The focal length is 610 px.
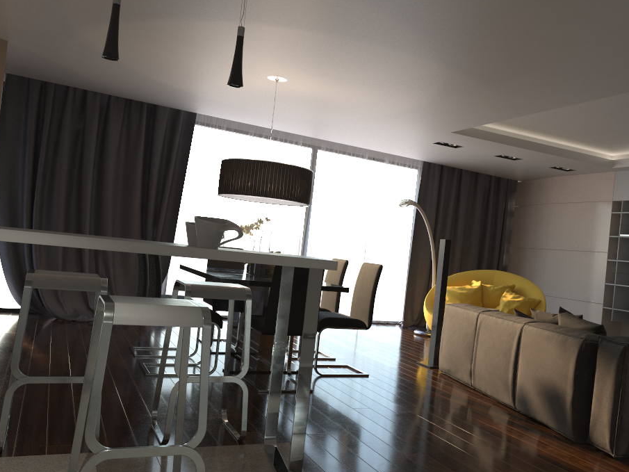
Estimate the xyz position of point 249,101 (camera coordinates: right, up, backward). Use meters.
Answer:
(-0.68, 1.41, -6.49)

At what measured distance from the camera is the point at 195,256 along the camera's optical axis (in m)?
2.43

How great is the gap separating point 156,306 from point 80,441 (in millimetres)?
653

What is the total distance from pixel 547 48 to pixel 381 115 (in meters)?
2.63

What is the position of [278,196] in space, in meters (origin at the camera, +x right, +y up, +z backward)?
(-0.29, 0.33, -5.06)

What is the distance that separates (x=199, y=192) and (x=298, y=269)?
12.8 feet

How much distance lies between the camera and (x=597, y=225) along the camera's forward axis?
813 cm

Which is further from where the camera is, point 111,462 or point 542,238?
point 542,238

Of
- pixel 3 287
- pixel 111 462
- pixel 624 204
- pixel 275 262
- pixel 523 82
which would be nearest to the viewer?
pixel 275 262

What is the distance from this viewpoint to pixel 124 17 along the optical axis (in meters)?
4.36

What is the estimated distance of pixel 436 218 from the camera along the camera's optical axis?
932 cm

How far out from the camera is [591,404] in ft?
12.1

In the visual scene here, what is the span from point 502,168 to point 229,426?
21.6 feet

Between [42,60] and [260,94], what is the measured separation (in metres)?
1.99

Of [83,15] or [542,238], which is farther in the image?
[542,238]

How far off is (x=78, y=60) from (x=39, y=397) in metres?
3.20

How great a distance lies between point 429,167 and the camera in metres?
9.22

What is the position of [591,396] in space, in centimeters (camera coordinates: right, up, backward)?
(172, -100, -368)

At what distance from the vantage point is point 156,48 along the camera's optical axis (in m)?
5.00

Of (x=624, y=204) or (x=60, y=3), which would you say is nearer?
(x=60, y=3)

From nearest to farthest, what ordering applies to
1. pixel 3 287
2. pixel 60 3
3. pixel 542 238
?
pixel 60 3, pixel 3 287, pixel 542 238

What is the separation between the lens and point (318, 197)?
341 inches

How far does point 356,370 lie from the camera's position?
5.41 meters
